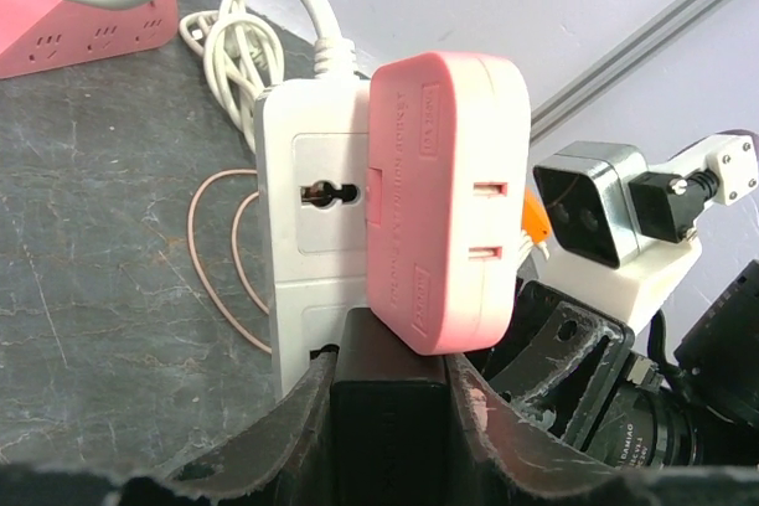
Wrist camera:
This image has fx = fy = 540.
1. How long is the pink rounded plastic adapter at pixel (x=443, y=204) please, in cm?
Estimated 6.2cm.
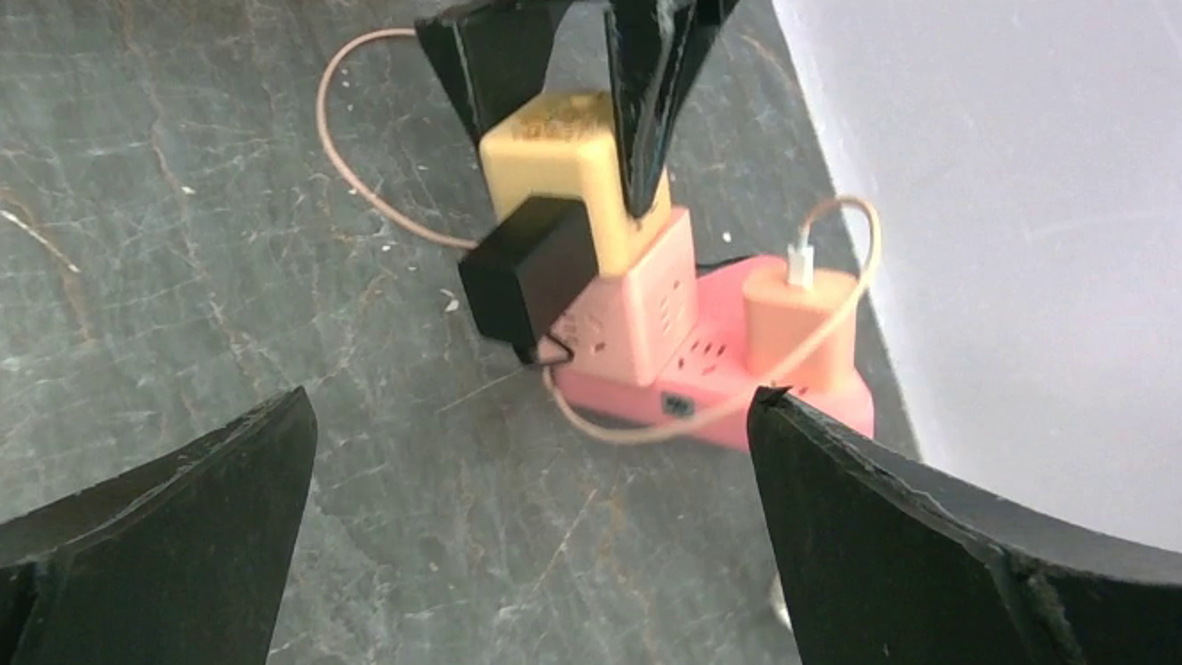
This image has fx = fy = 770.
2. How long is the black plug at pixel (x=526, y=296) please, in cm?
Estimated 5.9cm.
